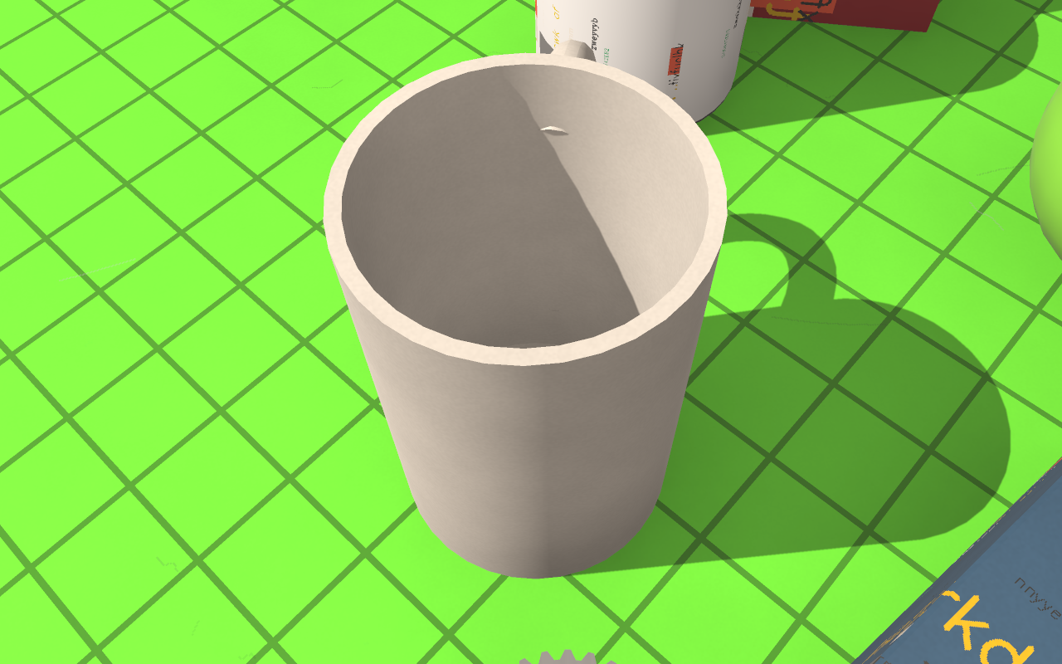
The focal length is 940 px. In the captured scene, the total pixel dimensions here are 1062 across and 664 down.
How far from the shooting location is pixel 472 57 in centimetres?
32.2

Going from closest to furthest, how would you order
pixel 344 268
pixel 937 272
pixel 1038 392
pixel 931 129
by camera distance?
1. pixel 344 268
2. pixel 1038 392
3. pixel 937 272
4. pixel 931 129

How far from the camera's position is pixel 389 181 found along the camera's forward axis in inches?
6.99

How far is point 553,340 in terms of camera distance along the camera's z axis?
0.25 m

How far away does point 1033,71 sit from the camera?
31.2cm

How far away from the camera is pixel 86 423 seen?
0.821 feet

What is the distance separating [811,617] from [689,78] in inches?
6.11

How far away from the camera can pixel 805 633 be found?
0.22 m

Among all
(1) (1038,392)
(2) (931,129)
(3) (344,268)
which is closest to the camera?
(3) (344,268)

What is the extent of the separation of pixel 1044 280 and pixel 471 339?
16.5 centimetres

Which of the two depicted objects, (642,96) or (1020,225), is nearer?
(642,96)

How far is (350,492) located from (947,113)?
22.2 cm

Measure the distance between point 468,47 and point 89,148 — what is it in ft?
0.42

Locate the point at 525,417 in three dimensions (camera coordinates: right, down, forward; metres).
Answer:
(-0.001, 0.014, 0.152)

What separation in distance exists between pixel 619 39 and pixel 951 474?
5.77 inches

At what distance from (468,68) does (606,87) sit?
26 millimetres

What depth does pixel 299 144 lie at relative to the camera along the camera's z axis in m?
0.30

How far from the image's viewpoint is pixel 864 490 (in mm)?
235

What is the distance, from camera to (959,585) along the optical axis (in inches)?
5.20

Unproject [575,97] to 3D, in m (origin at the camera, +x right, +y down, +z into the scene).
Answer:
(0.008, -0.044, 0.177)

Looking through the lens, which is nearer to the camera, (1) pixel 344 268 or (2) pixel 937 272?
(1) pixel 344 268

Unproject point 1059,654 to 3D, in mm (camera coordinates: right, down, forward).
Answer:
(72, 44, 127)
